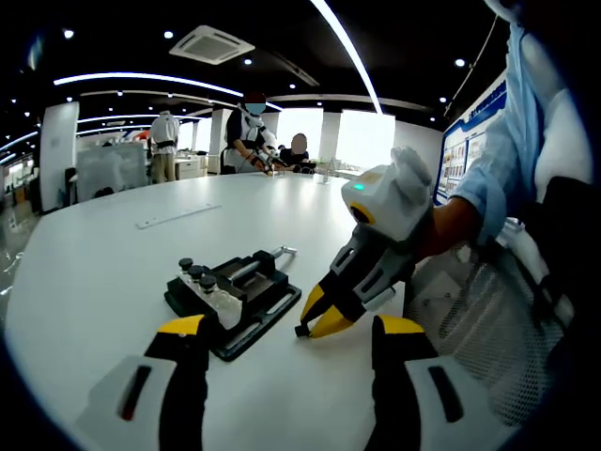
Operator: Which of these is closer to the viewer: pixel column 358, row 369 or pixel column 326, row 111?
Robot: pixel column 358, row 369
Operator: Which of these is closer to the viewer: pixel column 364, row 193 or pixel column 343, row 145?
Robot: pixel column 364, row 193
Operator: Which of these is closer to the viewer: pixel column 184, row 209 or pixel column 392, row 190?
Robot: pixel column 392, row 190
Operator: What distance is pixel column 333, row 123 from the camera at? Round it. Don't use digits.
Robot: four hundred ninety-five centimetres
